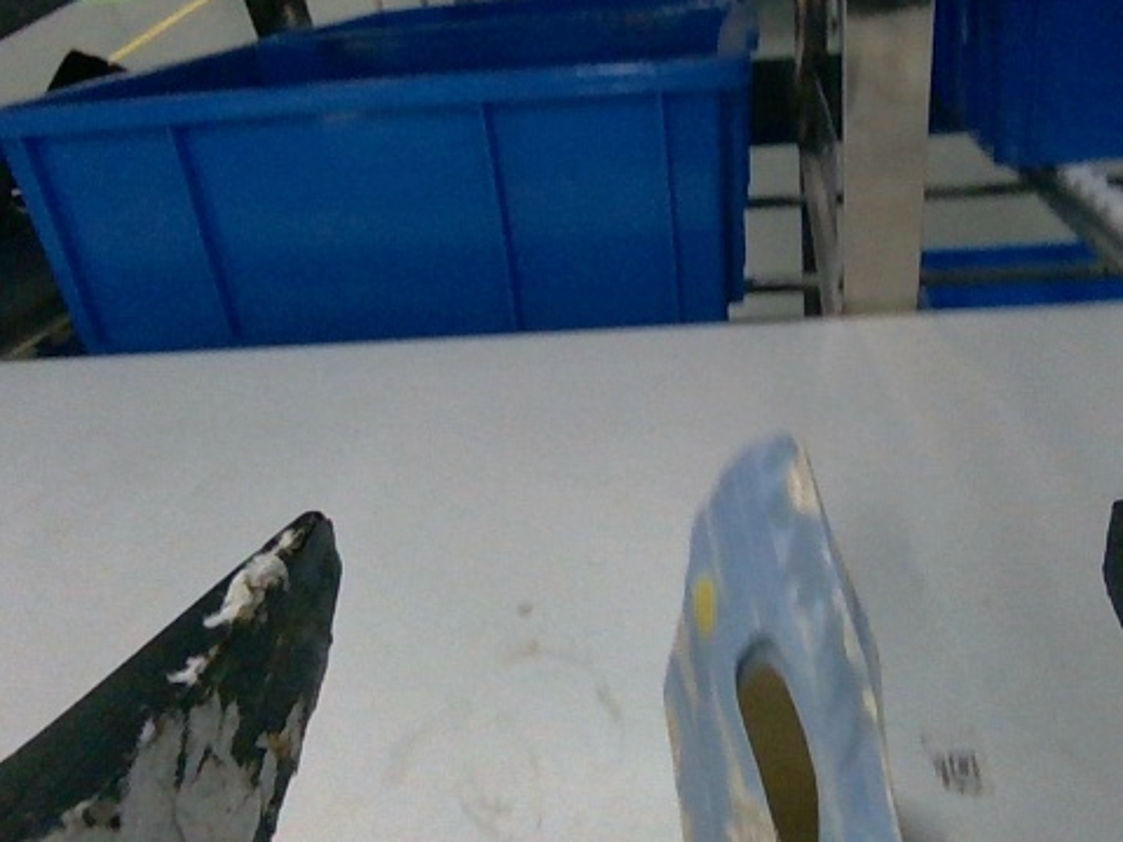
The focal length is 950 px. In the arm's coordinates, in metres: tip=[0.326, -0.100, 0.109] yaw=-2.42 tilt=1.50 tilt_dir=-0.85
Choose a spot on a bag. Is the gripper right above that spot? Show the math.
Bag: at (777, 686)
Where the gripper would land: below the image
Gap right in the image ~ 0.006 m
Gap up in the image ~ 0.032 m
Image right, in the arm's axes = (cos(yaw), sin(yaw)) = (cos(-2.42), sin(-2.42)) = (-0.751, -0.661)
Image up, in the arm's axes = (-sin(yaw), cos(yaw)) = (0.661, -0.751)
Move = gap right * image right + gap up * image up = 0.006 * (-0.751, -0.661) + 0.032 * (0.661, -0.751) = (0.017, -0.028) m
Target = tip + move = (0.326, -0.100) + (0.017, -0.028) = (0.343, -0.128) m
Length of the move = sqrt(0.017**2 + (-0.028)**2) = 0.033 m
Lined up (within 0.02 m)? 0.033 >= 0.02, so no
